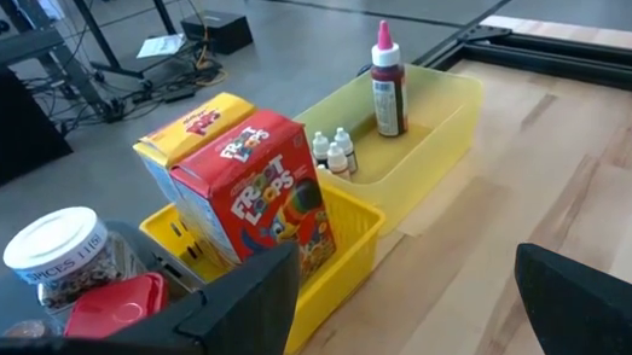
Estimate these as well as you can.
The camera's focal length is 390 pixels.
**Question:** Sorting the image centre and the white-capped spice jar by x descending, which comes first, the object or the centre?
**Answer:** the centre

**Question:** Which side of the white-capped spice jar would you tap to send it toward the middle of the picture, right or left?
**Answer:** left

